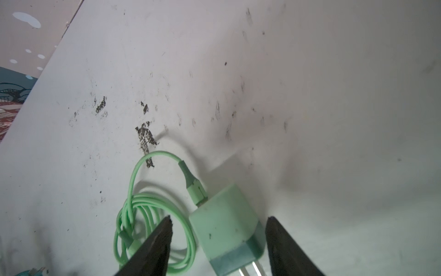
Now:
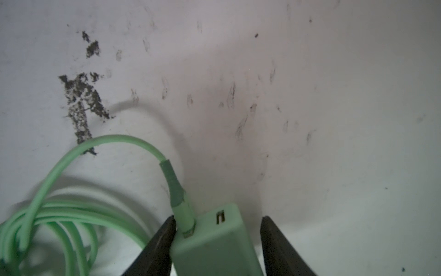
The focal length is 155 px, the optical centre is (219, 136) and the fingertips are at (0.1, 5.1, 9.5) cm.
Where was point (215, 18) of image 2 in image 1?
[198, 64]
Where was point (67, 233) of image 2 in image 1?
[147, 214]
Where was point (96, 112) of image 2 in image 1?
[151, 142]
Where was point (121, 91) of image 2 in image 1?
[159, 128]
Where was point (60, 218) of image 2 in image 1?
[142, 203]
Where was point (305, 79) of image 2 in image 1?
[270, 78]
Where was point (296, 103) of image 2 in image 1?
[267, 101]
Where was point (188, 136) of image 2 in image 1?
[196, 145]
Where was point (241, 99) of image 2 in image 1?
[225, 111]
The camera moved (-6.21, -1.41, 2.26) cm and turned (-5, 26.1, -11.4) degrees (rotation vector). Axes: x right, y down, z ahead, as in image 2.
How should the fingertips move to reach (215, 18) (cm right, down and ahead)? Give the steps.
In image 1: (198, 64)
Lens distortion: small
Without the rotation = (198, 64) rotated by (5, -26.1, 11.4) degrees = (134, 21)
Parallax in x = 134 - 215 = -81 px
Pixels from centre = 134 - 219 = -85 px
Depth = (focal length * move right - pixels from centre * move ahead) / parallax = (155 * (-6.21) - (-85) * 2.26) / (-81) = (-962.55 - (-192.1)) / (-81) = -770.45 / (-81) = 9.5 cm
Right of the camera ~ -0.3 cm
Down from the camera ~ -6.8 cm
From the fingertips = (right, down, depth) - fingertips = (-0.3, -6.8, 9.5) - (0.1, 5.1, 9.5) = (-0.4, -11.9, 0.0) cm
Between the fingers? no
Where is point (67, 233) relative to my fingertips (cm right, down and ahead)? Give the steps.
In image 1: (147, 214)
Lens distortion: small
Without the rotation = (147, 214) rotated by (5, -26.1, 11.4) degrees = (13, 198)
Parallax in x = 13 - 67 = -54 px
Pixels from centre = 13 - 219 = -206 px
Depth = (focal length * move right - pixels from centre * move ahead) / parallax = (155 * (-6.21) - (-206) * 2.26) / (-54) = (-962.55 - (-465.56)) / (-54) = -496.99 / (-54) = 9.2 cm
Right of the camera ~ -9.1 cm
Down from the camera ~ 5.4 cm
From the fingertips = (right, down, depth) - fingertips = (-9.1, 5.4, 9.2) - (0.1, 5.1, 9.5) = (-9.2, 0.3, -0.3) cm
Between the fingers? no
